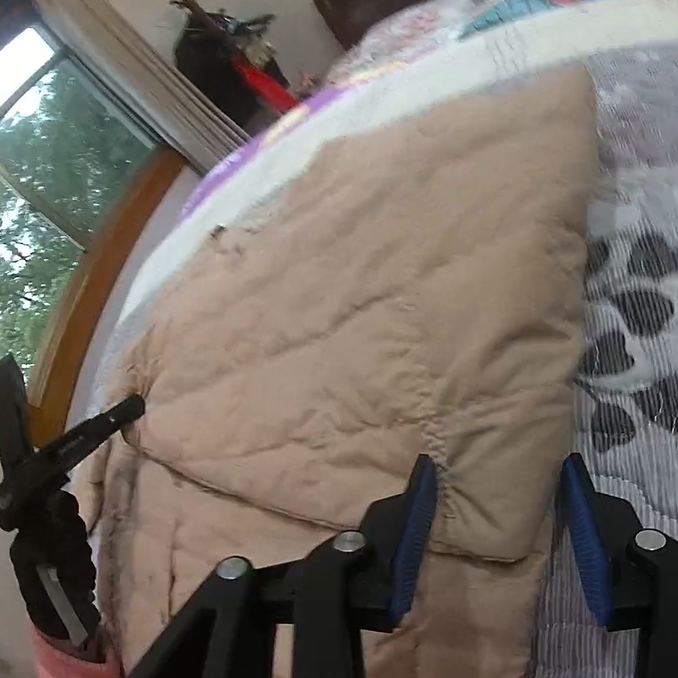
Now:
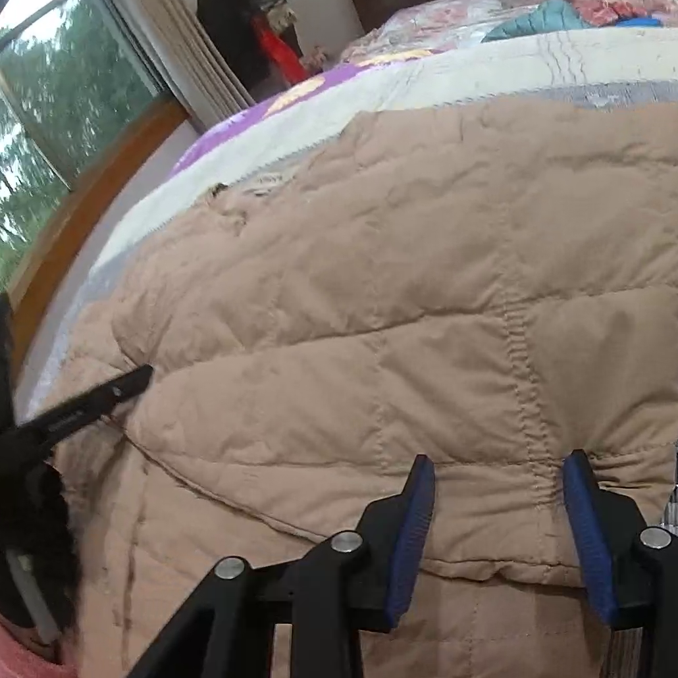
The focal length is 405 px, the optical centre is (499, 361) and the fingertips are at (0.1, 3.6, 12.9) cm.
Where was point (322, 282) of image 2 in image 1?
[292, 302]
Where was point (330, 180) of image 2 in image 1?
[304, 209]
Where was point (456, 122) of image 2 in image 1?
[401, 135]
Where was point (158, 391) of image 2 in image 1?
[168, 412]
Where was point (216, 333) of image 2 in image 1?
[221, 359]
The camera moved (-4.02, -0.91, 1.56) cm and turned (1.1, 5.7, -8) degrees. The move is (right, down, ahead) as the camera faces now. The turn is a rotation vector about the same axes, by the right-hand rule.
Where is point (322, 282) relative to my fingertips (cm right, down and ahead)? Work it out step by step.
In image 1: (292, 302)
Lens distortion: too large to triangulate
Depth by eye ≈ 15.9 cm
Right of the camera ≈ -7.6 cm
Down from the camera ≈ -3.4 cm
Offset = (right, down, depth) - fingertips = (-7.6, -3.4, 15.9) - (0.1, 3.6, 12.9) = (-7.7, -7.0, 3.0) cm
Between the fingers? no
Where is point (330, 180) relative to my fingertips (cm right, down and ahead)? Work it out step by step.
In image 1: (304, 209)
Lens distortion: too large to triangulate
Depth by eye ≈ 22.5 cm
Right of the camera ≈ -10.9 cm
Down from the camera ≈ -11.6 cm
Offset = (right, down, depth) - fingertips = (-10.9, -11.6, 22.5) - (0.1, 3.6, 12.9) = (-11.0, -15.2, 9.6) cm
Between the fingers? no
